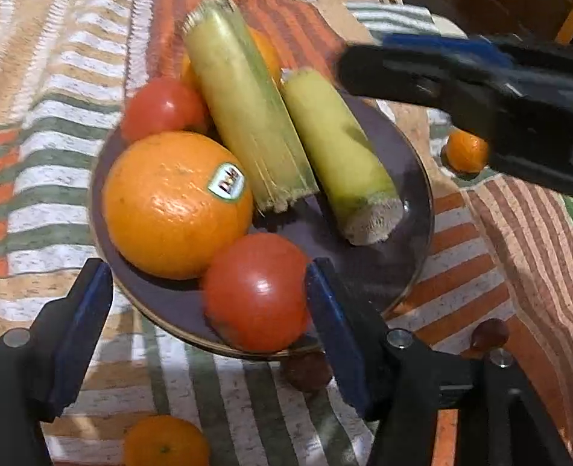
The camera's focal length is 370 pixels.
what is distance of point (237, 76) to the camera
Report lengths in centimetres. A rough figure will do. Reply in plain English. From the lens, point (237, 76) is about 16 centimeters away.
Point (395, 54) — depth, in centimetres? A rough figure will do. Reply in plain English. Looking through the camera, point (395, 54) is about 10 centimeters away.
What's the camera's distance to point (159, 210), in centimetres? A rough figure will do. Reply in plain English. In this image, the depth of point (159, 210) is roughly 13 centimeters.
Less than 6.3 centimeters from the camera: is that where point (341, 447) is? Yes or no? no
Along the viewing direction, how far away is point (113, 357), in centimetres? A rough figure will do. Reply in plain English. Point (113, 357) sits 15 centimeters from the camera.
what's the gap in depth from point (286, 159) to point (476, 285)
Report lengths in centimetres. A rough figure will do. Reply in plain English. Behind point (286, 159), at a greater camera distance, sits point (476, 285), by 4 centimeters.
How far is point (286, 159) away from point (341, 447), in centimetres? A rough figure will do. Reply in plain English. The estimated distance from point (341, 447) to point (286, 159) is 14 centimeters.
